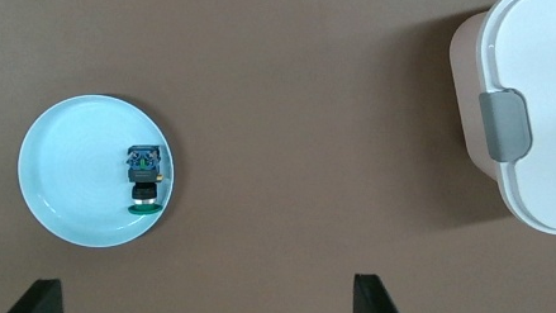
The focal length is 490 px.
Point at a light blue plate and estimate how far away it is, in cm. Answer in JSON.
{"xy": [74, 169], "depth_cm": 59.7}
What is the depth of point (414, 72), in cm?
58.3
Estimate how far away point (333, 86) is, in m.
0.586
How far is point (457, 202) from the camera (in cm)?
60.0
